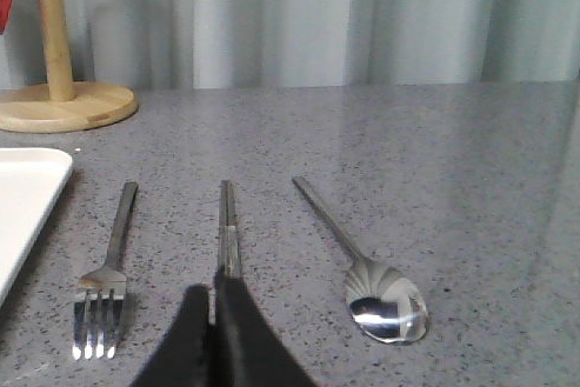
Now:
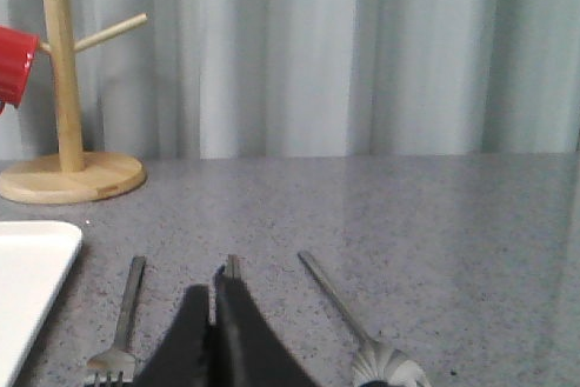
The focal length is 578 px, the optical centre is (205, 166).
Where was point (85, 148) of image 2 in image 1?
[75, 78]
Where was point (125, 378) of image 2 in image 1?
[116, 295]
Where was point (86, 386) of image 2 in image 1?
[77, 303]
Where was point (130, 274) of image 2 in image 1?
[121, 199]
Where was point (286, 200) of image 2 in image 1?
[281, 129]
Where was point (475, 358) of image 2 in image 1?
[469, 275]
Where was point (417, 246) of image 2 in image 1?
[413, 171]
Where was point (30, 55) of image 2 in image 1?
out of view
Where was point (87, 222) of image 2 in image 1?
[78, 150]
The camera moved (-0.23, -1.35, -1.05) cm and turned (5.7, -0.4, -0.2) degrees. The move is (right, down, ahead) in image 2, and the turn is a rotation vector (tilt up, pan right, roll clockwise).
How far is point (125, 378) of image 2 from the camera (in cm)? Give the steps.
Match in image 1: (116, 295)
Lens distortion: small
Without the rotation = (116, 295) rotated by (-5.7, 0.4, 0.2) degrees = (117, 356)
Disparity in y = 356 − 378 = -22 px
Pixels from centre = 356 − 166 = 190 px
Depth = (focal length × move down − pixels from centre × move ahead) / disparity = (578 × (-1.35) − 190 × (-1.05)) / (-22) = (-780.3 − (-199.5)) / (-22) = -580.8 / (-22) = 26.4 cm
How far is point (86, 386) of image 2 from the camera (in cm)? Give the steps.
Match in image 1: (77, 303)
Lens distortion: small
Without the rotation = (77, 303) rotated by (-5.7, 0.4, 0.2) degrees = (77, 365)
Disparity in y = 365 − 386 = -21 px
Pixels from centre = 365 − 166 = 199 px
Depth = (focal length × move down − pixels from centre × move ahead) / disparity = (578 × (-1.35) − 199 × (-1.05)) / (-21) = (-780.3 − (-208.95)) / (-21) = -571.35 / (-21) = 27.2 cm
